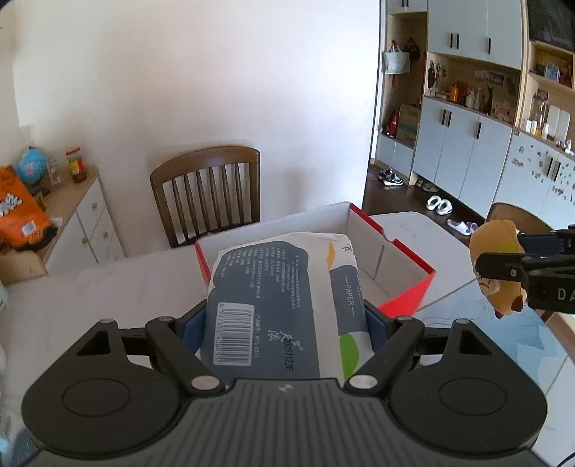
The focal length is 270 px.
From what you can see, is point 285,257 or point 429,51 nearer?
point 285,257

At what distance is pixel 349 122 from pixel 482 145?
135.4cm

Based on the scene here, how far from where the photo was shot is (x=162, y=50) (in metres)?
0.740

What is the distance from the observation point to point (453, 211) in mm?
2133

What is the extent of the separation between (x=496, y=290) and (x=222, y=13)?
1.130 metres

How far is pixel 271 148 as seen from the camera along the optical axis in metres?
1.137

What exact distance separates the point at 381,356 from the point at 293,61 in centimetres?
115.3

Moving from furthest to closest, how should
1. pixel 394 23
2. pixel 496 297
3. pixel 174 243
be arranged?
pixel 394 23
pixel 174 243
pixel 496 297

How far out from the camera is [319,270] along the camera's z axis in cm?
15.0

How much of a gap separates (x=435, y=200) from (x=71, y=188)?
8.748 feet

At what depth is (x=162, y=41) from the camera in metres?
0.719

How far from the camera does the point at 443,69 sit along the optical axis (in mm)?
1899

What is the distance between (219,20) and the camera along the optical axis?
0.742 metres

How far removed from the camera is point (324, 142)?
3.939 ft

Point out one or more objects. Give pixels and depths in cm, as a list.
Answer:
- tan plush toy (494, 238): 16.1 cm
- tissue pack (284, 302): 12.8 cm
- red cardboard box (403, 273): 39.0 cm

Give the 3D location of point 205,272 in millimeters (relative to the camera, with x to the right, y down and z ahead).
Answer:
(-103, 44, 337)

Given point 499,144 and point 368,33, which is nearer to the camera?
point 368,33

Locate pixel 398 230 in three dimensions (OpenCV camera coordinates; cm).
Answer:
(27.2, -2.2, 60.2)
